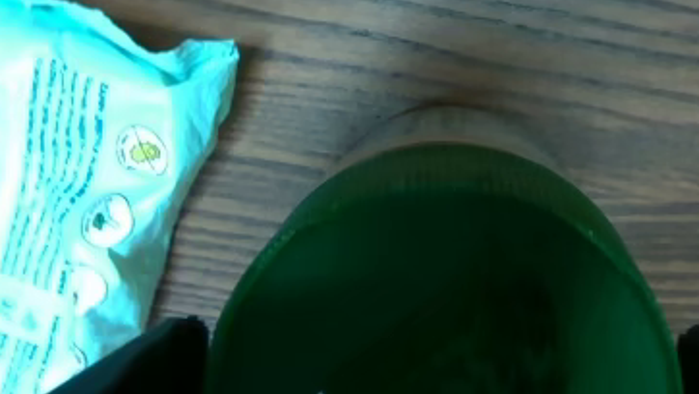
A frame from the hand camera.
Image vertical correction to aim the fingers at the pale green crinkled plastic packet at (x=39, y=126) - up
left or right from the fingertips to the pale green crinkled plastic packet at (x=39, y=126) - left
